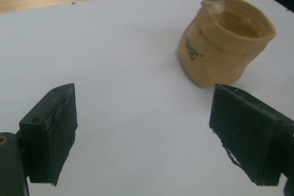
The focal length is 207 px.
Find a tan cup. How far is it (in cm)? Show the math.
Location: (225, 45)
Edge pixels: (196, 14), (249, 61)
Size in pixels = √((249 - 196)² + (61 - 14)²) = 71 px
True size ≈ 7.2 cm
Distance = focal length × true size / size in pixels = 207 × 7.2 / 71 = 21.0 cm
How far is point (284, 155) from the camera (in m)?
0.068
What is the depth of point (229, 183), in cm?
18.2
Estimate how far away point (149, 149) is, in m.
0.191
